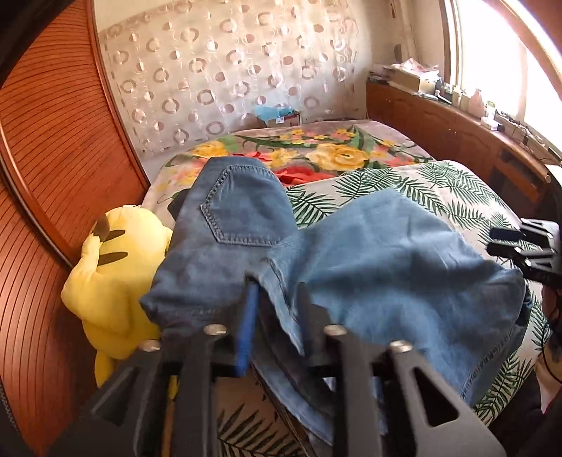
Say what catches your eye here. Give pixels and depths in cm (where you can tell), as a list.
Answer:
- small box [281,118]: 164.2 cm
- leaf-print bedspread [457,190]: 32.1 cm
- floral blanket [334,151]: 101.0 cm
- wooden cabinet [439,123]: 108.5 cm
- ribbed wooden panel [53,158]
- yellow plush toy [116,267]: 37.4 cm

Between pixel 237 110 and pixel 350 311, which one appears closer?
pixel 350 311

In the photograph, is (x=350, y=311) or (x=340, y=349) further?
(x=350, y=311)

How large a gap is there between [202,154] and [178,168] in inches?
6.48

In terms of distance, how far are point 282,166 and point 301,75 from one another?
127.8 cm

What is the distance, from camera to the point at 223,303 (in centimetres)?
17.3

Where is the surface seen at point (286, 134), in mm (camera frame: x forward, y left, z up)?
(1211, -61, 622)

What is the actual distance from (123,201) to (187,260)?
2.657 ft

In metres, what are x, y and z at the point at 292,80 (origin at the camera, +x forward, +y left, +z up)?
(1.570, -0.144, 1.396)

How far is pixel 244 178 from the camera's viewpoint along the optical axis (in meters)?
0.298

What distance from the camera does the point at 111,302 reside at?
0.997ft

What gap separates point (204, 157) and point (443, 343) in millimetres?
1156

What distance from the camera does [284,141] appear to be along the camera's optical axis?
45.20 inches

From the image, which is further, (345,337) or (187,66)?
(187,66)

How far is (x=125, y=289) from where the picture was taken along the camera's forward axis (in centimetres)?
34.1

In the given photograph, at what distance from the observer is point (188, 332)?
5.92 inches

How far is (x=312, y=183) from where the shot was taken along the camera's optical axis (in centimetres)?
37.9

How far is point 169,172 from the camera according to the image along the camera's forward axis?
0.974m
